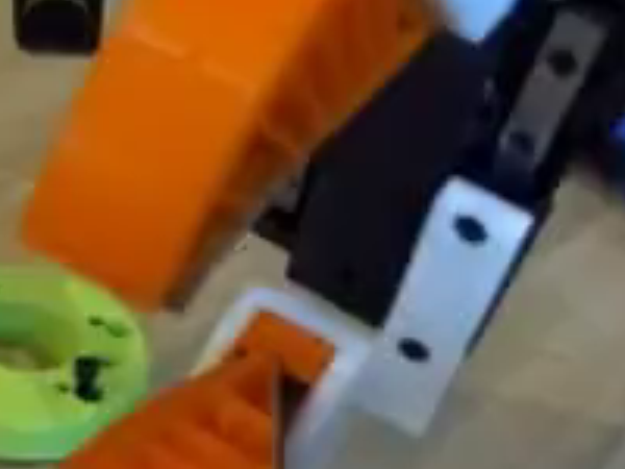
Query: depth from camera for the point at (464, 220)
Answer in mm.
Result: 224 millimetres.
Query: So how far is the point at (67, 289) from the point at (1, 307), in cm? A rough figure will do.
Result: 3 centimetres.
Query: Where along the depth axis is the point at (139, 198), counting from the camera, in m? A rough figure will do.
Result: 0.12 metres.
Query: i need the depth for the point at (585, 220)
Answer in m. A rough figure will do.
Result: 0.64 metres.
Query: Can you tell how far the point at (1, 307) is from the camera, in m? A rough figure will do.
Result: 0.40 metres.
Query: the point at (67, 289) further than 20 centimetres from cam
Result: Yes.
